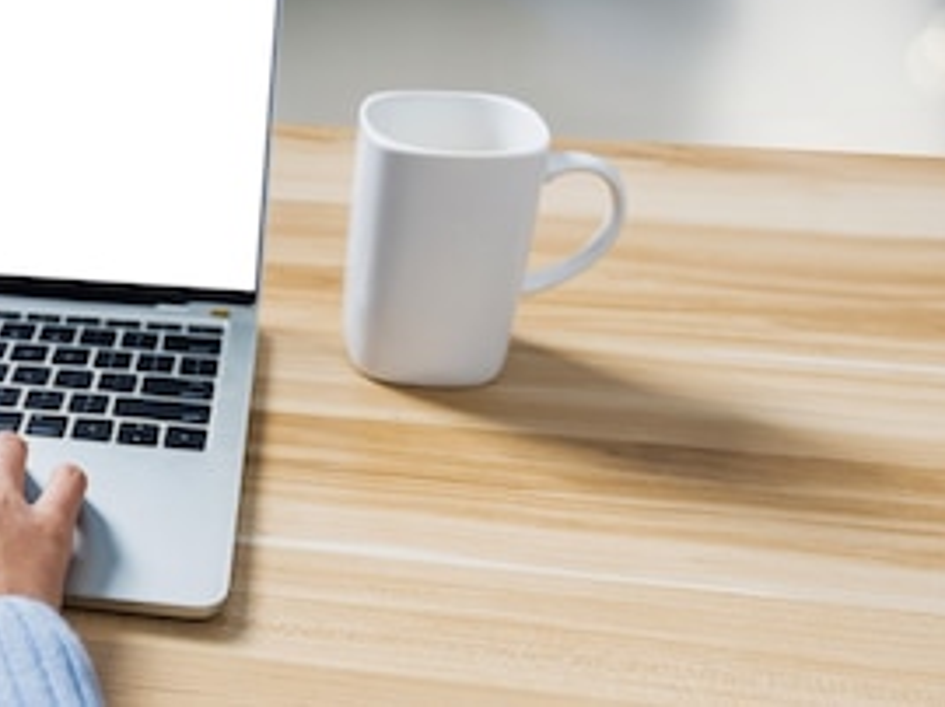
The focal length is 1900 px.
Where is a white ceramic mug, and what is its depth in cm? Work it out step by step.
Pixel: (453, 232)
Endpoints: (404, 383), (495, 96)
Span in the image = √((495 - 404)² + (383 - 96)²) = 301 px
Physical span ≈ 13.5 cm
Distance = focal length · physical span / span in the image = 1900 · 13.5 / 301 = 85.2 cm
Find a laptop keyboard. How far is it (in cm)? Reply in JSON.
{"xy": [8, 369], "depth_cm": 85.4}
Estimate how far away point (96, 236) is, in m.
0.918
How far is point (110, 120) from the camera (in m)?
0.915
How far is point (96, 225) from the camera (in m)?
0.917
